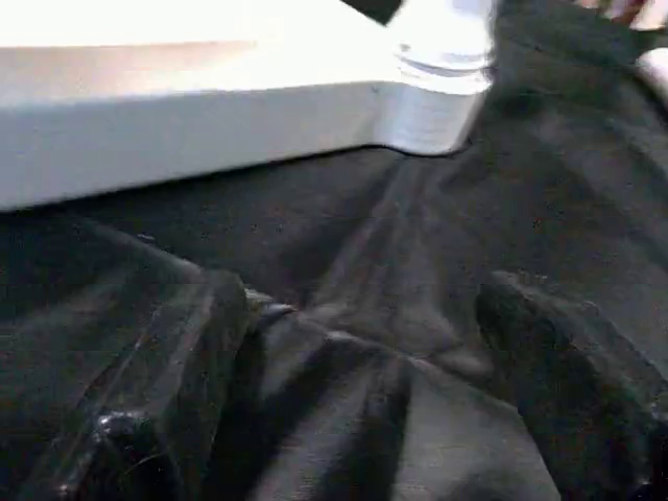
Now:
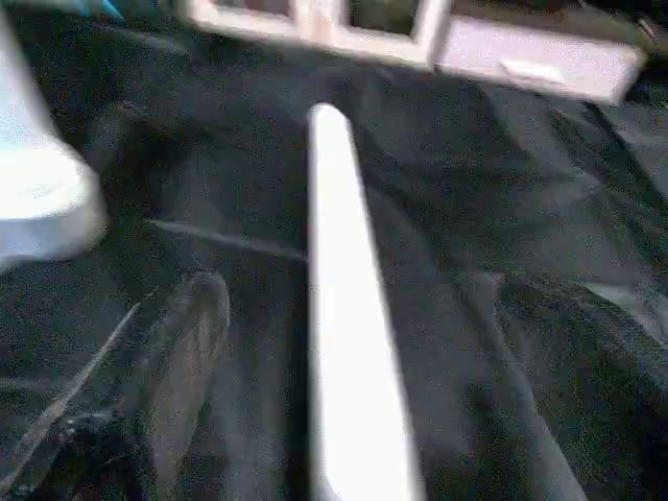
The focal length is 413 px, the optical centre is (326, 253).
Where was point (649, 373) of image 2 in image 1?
on the gripper
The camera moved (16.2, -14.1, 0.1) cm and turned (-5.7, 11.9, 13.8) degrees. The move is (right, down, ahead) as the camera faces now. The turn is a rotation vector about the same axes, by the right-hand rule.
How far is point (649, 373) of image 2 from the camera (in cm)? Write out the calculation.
Match in image 1: it moves with the camera, so can't triangulate
Depth: about 6.0 cm
